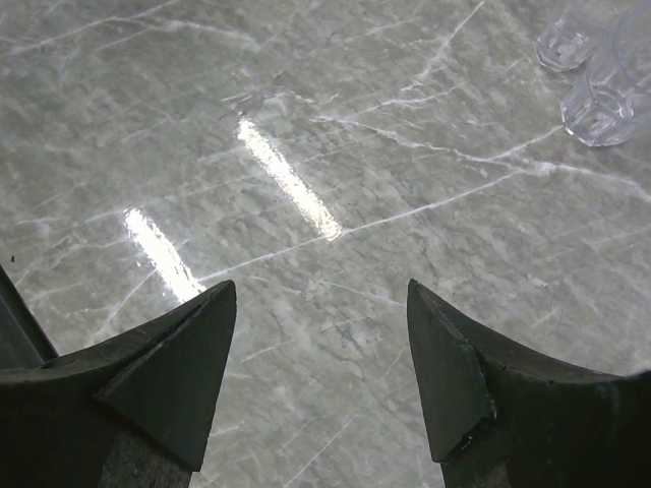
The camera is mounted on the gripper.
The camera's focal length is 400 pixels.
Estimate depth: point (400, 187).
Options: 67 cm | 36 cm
36 cm
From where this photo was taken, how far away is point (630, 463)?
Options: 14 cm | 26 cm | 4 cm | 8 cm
4 cm
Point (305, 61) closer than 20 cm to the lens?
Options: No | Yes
No
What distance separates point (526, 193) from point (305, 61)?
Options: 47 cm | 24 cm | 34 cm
24 cm
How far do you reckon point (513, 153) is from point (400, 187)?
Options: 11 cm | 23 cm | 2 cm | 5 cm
11 cm
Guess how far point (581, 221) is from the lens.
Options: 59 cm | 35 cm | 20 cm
35 cm
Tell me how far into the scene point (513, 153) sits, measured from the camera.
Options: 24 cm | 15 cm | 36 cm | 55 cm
36 cm
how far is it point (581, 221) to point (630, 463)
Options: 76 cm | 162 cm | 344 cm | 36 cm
36 cm
